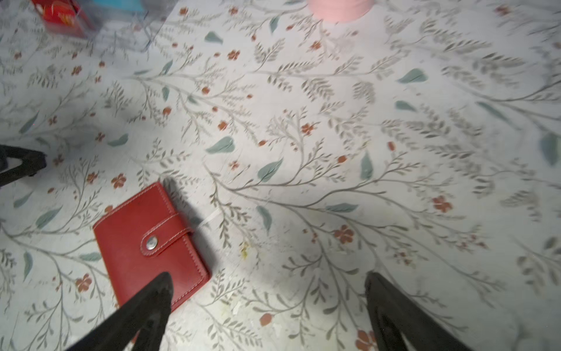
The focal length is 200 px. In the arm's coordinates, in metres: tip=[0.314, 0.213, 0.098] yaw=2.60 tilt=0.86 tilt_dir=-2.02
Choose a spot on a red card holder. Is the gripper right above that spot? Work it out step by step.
Red card holder: at (139, 256)
Going straight down, the gripper lands at: (278, 272)
Offset right in the image ≈ -0.121 m
Offset up in the image ≈ 0.013 m
Image right, in the arm's axes = (cos(yaw), sin(yaw)) = (cos(2.60), sin(2.60)) = (-0.857, 0.516)
Image up, in the arm's axes = (-sin(yaw), cos(yaw)) = (-0.516, -0.857)
Move = offset right * image right + offset up * image up = -0.121 * (-0.857, 0.516) + 0.013 * (-0.516, -0.857) = (0.097, -0.074) m
Target = tip + move = (0.314, 0.213) + (0.097, -0.074) = (0.411, 0.139) m
Length of the move = sqrt(0.097^2 + (-0.074)^2) = 0.122 m
Lined up (within 0.02 m)? 0.122 >= 0.02, so no
